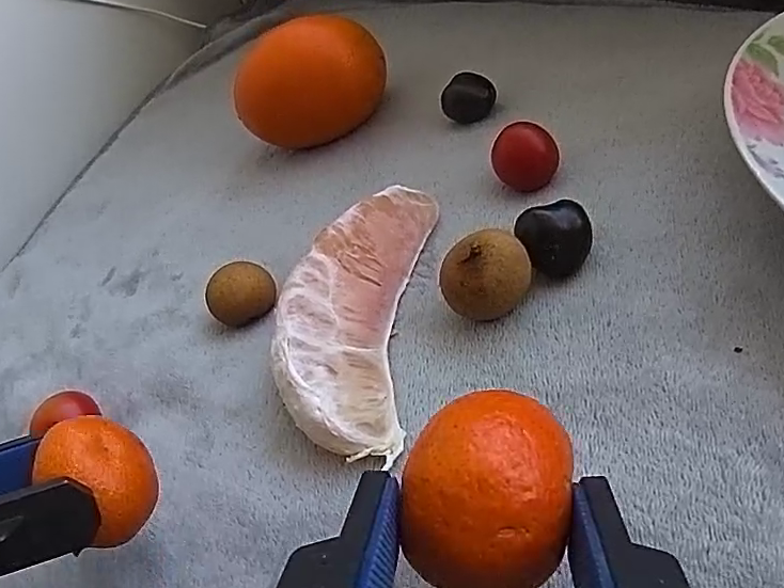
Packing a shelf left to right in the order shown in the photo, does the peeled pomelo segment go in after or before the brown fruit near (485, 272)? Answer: before
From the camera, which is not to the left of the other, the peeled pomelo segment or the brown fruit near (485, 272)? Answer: the brown fruit
